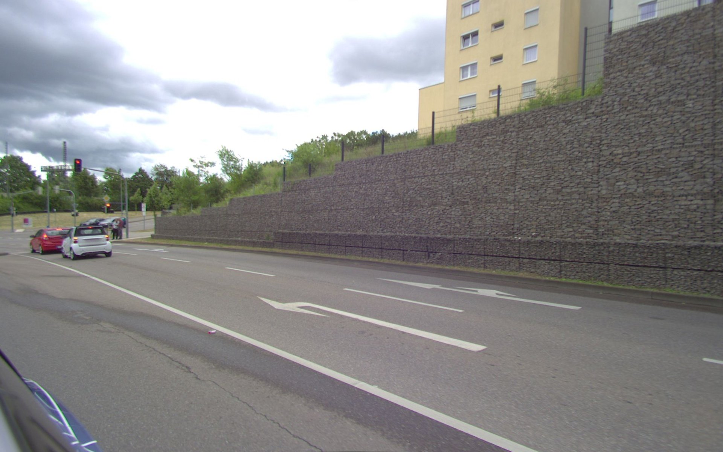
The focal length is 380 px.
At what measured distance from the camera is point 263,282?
9.88 meters

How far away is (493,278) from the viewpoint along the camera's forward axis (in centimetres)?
954

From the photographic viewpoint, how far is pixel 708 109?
7516 mm

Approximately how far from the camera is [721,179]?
23.8 feet

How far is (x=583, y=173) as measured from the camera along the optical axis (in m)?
9.04

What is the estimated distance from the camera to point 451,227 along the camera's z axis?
11686 mm

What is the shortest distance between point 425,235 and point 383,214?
6.91 feet

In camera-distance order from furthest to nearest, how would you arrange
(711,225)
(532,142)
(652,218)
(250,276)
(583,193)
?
(250,276)
(532,142)
(583,193)
(652,218)
(711,225)

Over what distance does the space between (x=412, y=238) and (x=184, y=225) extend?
2119cm

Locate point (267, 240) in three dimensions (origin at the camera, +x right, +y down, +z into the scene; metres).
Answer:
(-4.58, 0.79, 19.57)

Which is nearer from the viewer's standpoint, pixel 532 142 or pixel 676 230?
pixel 676 230

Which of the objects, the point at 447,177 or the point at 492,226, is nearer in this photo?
the point at 492,226

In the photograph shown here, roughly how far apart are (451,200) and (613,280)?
15.7 feet

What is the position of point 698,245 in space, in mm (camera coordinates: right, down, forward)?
(6594, 384, 7230)

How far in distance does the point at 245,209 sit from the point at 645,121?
18632 mm

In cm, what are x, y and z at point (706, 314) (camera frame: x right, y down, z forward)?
(566, 140, 606)

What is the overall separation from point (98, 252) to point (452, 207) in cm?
1656

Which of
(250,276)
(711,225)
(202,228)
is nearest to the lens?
(711,225)

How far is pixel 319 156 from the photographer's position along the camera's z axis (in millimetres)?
23492

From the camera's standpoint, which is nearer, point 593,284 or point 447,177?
point 593,284

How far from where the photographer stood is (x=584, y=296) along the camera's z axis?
7588 millimetres

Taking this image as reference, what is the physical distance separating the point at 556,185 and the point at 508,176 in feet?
4.20

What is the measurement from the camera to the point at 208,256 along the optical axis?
1863 cm
